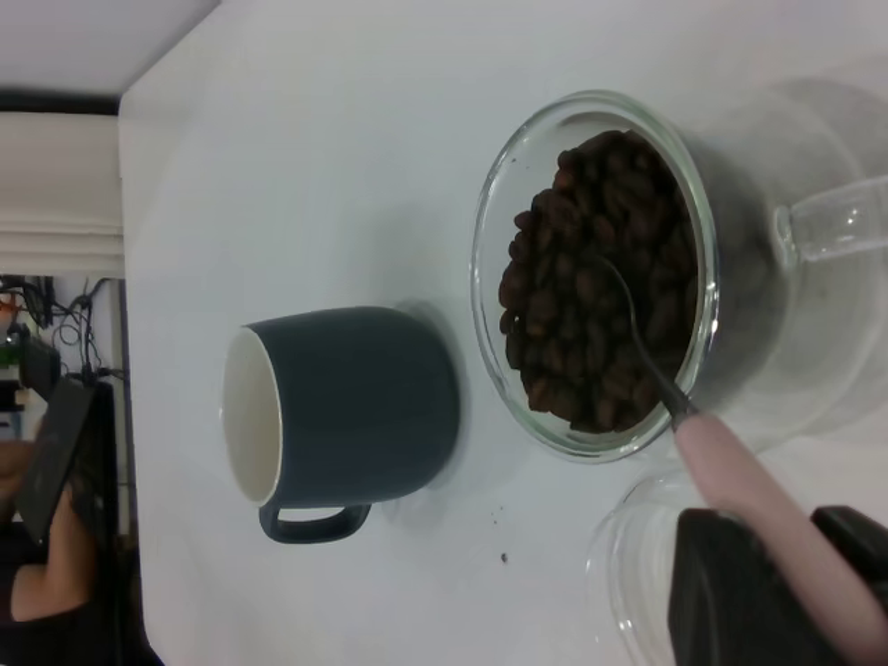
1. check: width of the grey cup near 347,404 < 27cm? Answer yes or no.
Yes
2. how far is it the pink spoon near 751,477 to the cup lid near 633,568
19.3cm
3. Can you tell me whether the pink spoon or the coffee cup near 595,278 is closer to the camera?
The pink spoon
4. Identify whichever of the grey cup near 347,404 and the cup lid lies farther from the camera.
The grey cup
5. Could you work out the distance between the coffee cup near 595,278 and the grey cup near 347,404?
16.7cm
